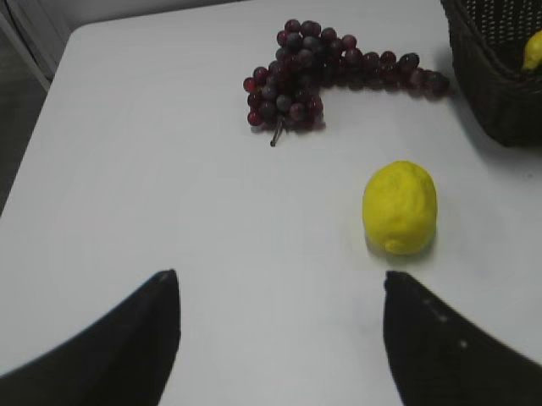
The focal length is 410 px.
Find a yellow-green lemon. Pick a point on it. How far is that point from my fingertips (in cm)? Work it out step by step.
Where the fingertips would meet: pixel (281, 303), depth ≈ 12.0 cm
Yellow-green lemon: pixel (400, 207), depth ≈ 33.1 cm
Ahead = object depth - fingertip depth = 33.1 - 12.0 = 21.1 cm
Right of the fingertips ≈ 9.9 cm
Down from the fingertips ≈ -1.9 cm
Total distance = sqrt(ahead^2 + right^2 + down^2) = sqrt(21.1^2 + 9.9^2 + (-1.9)^2) = 23.4 cm
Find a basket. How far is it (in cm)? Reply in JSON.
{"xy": [495, 76], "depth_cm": 35.5}
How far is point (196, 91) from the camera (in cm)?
50.8
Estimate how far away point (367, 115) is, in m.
0.469
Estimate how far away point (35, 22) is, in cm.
108.1
